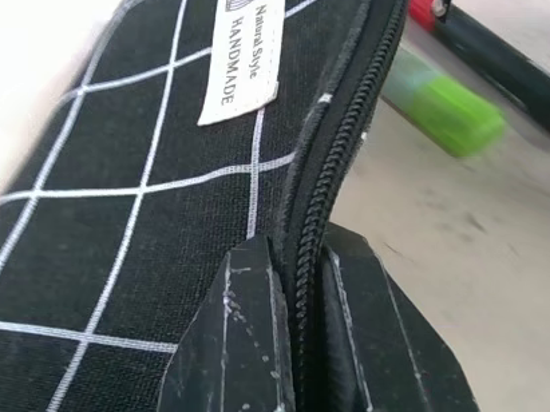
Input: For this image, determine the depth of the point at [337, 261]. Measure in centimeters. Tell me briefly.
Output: The point at [337, 261] is at a depth of 7.4 centimeters.
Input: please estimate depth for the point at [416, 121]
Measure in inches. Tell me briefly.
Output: The distance between the lens and the point at [416, 121] is 8.6 inches.
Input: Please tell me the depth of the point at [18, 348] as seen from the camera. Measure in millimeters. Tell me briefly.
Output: Looking through the camera, the point at [18, 348] is about 118 millimeters away.
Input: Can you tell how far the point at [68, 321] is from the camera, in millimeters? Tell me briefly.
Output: The distance from the camera to the point at [68, 321] is 118 millimeters.
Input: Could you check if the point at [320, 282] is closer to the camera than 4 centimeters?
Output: no
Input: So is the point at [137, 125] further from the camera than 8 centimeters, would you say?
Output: yes
